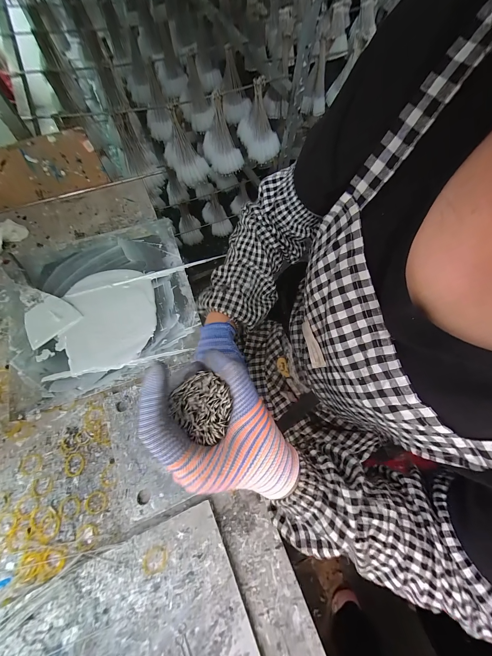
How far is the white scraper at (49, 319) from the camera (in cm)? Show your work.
Edges: (30, 345), (79, 311)
Real size ≈ 11.3 cm
Apparent size = √((79 - 30)² + (345 - 311)²) = 60 px
Focal length ≈ 230 px
Distance from the camera = focal length · real size / apparent size = 230 · 11.3 / 60 = 43.3 cm
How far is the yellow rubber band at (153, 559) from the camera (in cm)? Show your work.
Edges: (154, 546), (154, 575)
Real size ≈ 4.0 cm
Apparent size = 575 - 546 = 29 px
Distance from the camera = focal length · real size / apparent size = 230 · 4.0 / 29 = 31.7 cm
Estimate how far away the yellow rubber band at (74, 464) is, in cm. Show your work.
Edges: (75, 452), (74, 477)
Real size ≈ 3.8 cm
Apparent size = √((75 - 74)² + (477 - 452)²) = 25 px
Distance from the camera = focal length · real size / apparent size = 230 · 3.8 / 25 = 35.0 cm
